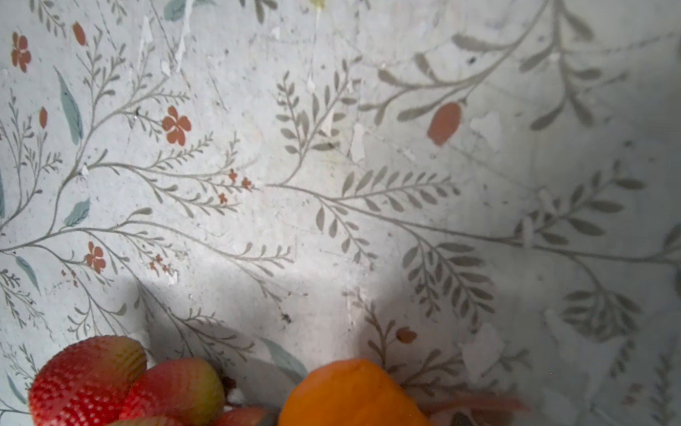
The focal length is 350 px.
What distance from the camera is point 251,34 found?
0.383 feet

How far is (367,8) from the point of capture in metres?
0.098

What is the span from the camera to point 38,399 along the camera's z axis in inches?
5.23

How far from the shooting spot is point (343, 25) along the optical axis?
0.333 ft

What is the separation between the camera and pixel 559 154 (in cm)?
7.9

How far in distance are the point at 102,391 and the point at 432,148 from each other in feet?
0.473

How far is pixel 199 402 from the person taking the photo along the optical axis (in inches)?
5.07

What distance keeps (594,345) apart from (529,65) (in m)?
0.067

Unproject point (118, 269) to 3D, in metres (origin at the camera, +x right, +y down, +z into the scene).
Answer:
(-0.105, 0.026, 0.173)

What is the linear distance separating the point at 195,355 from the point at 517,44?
0.162 m

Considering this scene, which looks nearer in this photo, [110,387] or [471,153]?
[471,153]

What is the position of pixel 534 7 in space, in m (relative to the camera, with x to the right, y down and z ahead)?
(0.045, -0.044, 0.078)

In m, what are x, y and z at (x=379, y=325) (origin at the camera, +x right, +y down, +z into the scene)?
(0.013, 0.034, 0.110)

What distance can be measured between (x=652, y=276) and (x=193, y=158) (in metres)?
0.146

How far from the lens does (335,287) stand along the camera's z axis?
116 mm

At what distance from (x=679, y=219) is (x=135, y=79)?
0.179 m

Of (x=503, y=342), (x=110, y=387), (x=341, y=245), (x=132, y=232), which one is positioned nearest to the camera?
(x=503, y=342)

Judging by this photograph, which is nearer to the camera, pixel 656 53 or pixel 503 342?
pixel 656 53

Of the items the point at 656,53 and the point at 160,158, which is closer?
the point at 656,53

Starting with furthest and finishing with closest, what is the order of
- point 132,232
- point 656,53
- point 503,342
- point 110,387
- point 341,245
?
point 132,232
point 110,387
point 341,245
point 503,342
point 656,53

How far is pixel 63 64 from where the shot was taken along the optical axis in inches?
6.58

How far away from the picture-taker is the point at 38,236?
0.670 feet

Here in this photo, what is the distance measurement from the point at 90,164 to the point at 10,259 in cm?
11.2
